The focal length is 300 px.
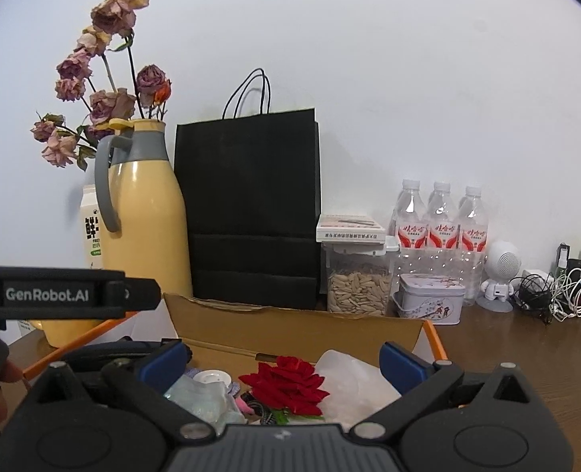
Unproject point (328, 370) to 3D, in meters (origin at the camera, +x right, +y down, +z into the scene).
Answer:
(0.029, 0.100, 0.207)

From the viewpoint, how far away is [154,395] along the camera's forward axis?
2.47 inches

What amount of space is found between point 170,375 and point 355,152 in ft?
1.696

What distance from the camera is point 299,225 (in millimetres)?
454

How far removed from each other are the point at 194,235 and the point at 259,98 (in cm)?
29.9

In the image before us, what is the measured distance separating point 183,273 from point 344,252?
23.7 cm

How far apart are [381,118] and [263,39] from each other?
29.6 cm

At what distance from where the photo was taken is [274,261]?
0.472 meters

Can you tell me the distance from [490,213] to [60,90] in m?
0.891

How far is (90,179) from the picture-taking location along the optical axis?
648 millimetres

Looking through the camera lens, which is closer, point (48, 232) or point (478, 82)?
point (478, 82)

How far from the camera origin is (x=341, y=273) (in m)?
0.447

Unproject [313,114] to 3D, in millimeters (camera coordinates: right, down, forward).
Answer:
(34, -184, 419)

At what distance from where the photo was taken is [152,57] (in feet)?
1.870

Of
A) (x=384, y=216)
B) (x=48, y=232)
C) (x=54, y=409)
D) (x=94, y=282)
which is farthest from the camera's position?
(x=48, y=232)

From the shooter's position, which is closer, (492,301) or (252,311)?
(252,311)

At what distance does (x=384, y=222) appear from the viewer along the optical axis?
55.1 centimetres

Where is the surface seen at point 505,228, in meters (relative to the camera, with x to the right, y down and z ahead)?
(0.446, -0.031, 0.502)

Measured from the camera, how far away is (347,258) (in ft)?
1.434

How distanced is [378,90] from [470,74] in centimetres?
21.6

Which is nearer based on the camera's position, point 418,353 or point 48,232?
point 418,353

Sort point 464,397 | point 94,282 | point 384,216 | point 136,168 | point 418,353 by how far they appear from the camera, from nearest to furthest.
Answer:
point 464,397, point 94,282, point 418,353, point 136,168, point 384,216

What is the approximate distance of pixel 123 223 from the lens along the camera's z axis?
345 mm
